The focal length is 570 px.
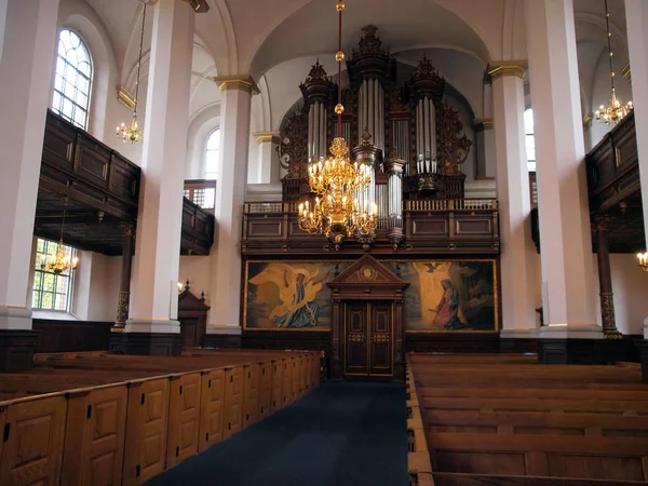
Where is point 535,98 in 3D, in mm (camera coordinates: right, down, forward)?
(4032, -2754, 10875)

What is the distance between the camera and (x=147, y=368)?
715 cm

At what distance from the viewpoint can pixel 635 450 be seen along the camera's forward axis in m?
2.85

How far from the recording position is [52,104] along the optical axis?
1517cm

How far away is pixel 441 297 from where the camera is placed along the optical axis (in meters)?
16.2

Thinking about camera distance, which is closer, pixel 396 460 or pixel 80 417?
pixel 80 417

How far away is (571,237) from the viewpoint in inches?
391

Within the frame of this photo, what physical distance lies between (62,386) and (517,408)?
12.2ft

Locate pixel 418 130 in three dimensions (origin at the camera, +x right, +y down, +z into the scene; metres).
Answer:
(2.99, -3.57, 18.00)

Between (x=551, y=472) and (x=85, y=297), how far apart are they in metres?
16.5

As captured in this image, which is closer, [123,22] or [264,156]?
[123,22]

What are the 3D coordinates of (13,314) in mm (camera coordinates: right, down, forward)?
(-3845, 889, 7051)

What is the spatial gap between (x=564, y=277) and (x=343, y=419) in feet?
14.7

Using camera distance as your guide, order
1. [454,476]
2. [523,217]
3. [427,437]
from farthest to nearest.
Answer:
1. [523,217]
2. [427,437]
3. [454,476]

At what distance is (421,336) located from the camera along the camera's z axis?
16.1 metres

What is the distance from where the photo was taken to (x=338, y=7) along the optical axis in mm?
11445

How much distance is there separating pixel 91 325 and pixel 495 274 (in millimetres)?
11663

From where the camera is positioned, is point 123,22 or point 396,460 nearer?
point 396,460

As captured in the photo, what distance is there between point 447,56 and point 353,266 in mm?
8971

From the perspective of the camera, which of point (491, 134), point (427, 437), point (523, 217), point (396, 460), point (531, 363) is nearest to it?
point (427, 437)

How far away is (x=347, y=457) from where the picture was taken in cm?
638

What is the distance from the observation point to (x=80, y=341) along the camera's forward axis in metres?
16.1

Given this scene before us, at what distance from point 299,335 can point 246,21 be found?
9.59 m
